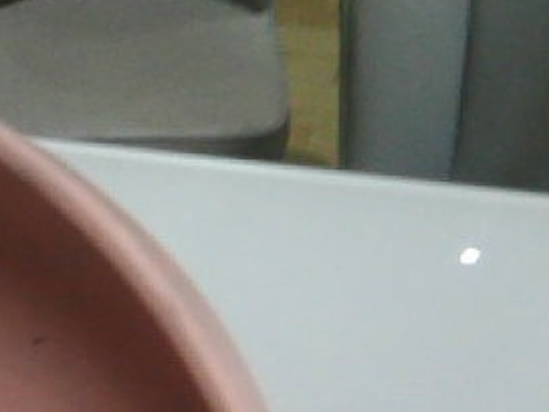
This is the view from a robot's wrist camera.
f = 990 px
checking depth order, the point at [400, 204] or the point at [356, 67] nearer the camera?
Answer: the point at [400, 204]
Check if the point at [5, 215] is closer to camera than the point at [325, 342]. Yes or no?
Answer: yes
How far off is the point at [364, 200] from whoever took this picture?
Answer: 59.4 cm
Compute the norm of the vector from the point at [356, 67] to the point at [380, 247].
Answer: 43.6 cm
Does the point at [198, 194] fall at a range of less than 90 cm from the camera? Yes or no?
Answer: yes
